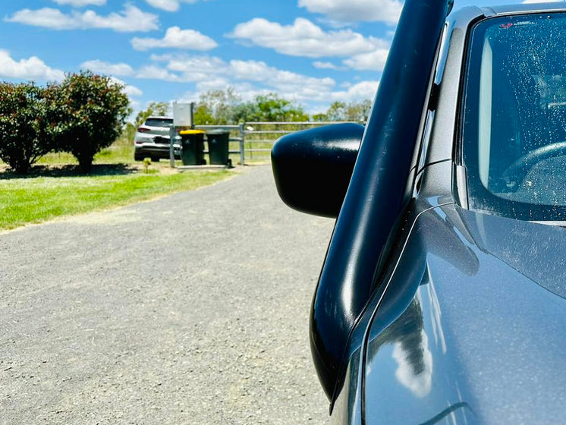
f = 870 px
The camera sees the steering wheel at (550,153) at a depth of 8.2 feet.
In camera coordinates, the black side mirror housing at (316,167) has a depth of 8.2 feet.
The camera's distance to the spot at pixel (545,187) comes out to 8.0 feet.
